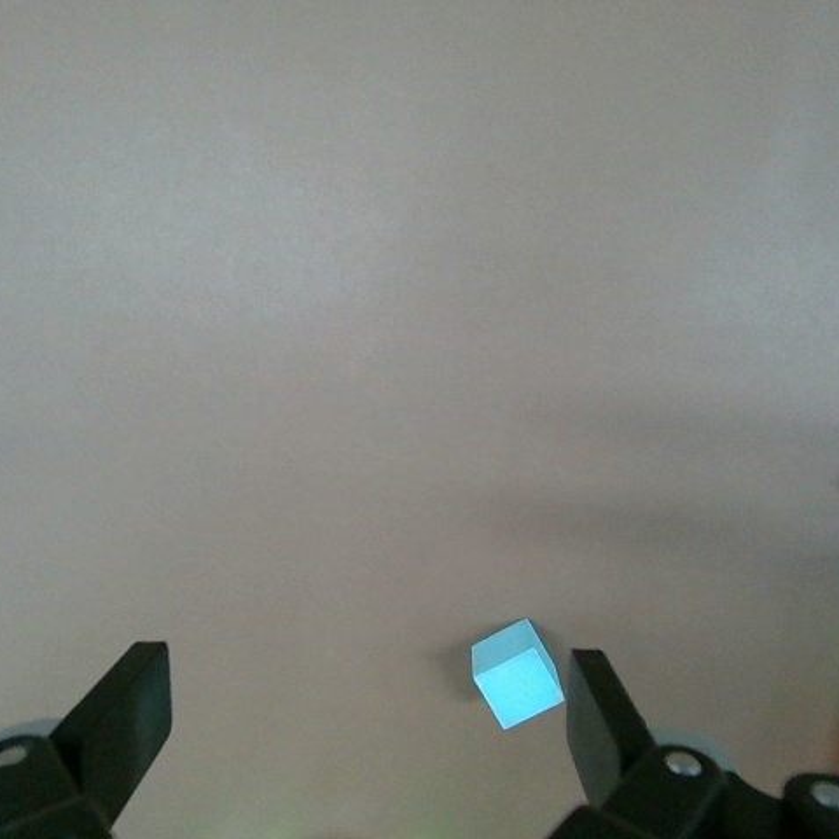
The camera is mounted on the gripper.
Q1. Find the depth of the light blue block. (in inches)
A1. 23.2 inches

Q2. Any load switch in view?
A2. no

